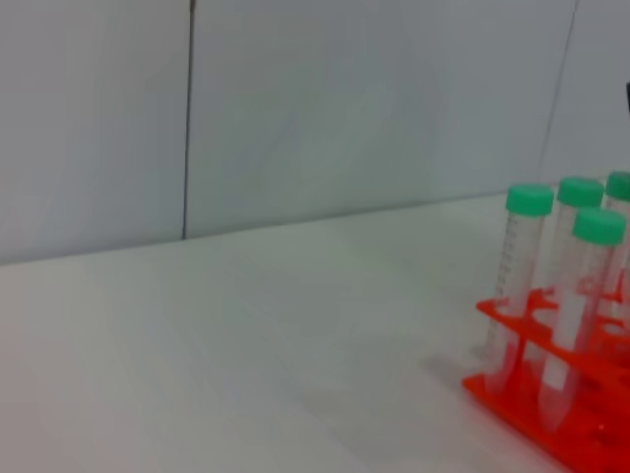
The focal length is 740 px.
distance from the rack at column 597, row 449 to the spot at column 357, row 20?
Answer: Approximately 13.9 in.
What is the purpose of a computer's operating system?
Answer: An operating system manages the computer's hardware and allows other programs to run.
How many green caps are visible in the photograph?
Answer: Four green caps
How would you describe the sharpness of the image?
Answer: The image is somewhat soft and blurry, with little fine detail.
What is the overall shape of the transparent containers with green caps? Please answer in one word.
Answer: Cylindrical
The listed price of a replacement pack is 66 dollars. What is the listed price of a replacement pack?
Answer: 66 dollars
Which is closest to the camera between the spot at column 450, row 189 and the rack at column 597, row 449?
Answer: The rack at column 597, row 449.
